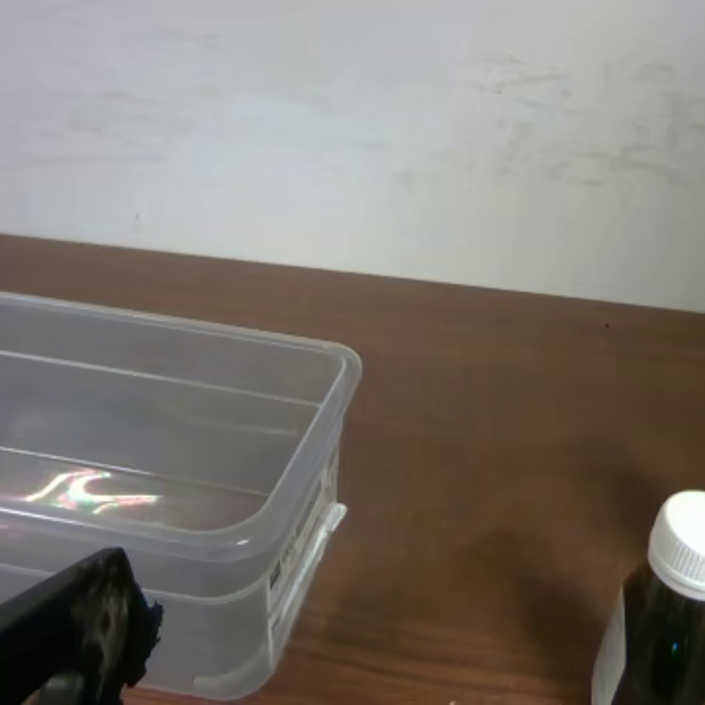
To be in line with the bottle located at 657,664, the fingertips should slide 7 cm to the right.
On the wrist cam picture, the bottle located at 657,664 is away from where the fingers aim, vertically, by 11 cm down.
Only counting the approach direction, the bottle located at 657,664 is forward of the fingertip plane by 7 cm.
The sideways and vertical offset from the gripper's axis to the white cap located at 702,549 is 8 cm to the right and 6 cm down.
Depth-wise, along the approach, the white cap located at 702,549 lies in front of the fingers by 8 cm.
